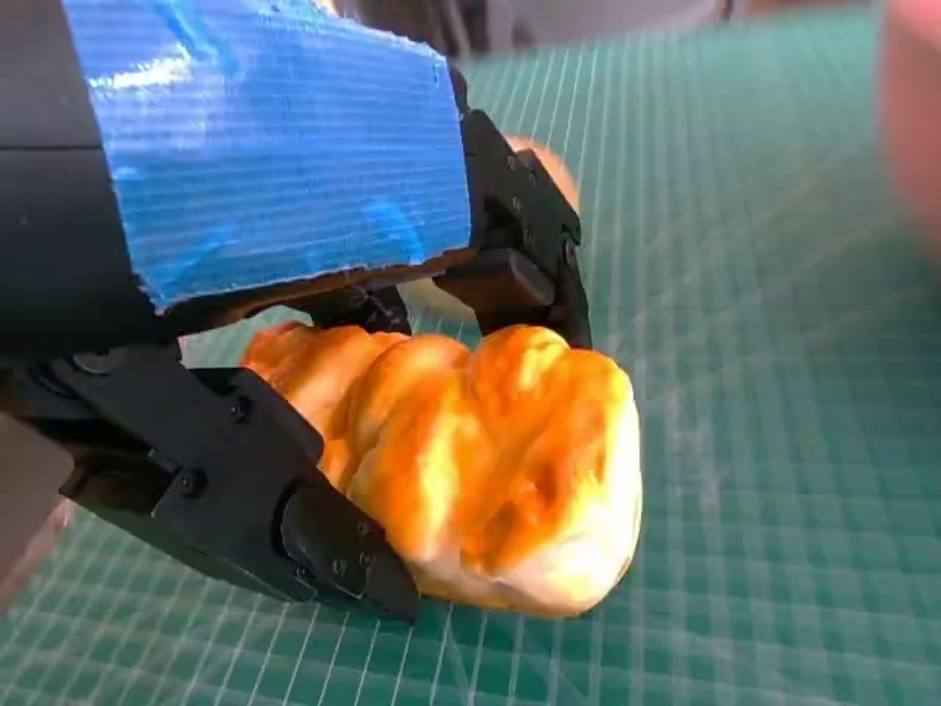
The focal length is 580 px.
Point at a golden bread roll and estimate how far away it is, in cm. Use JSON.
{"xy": [491, 456], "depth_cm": 12.1}
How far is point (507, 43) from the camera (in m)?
1.026
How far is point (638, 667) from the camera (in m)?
0.136
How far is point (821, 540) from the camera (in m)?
0.146
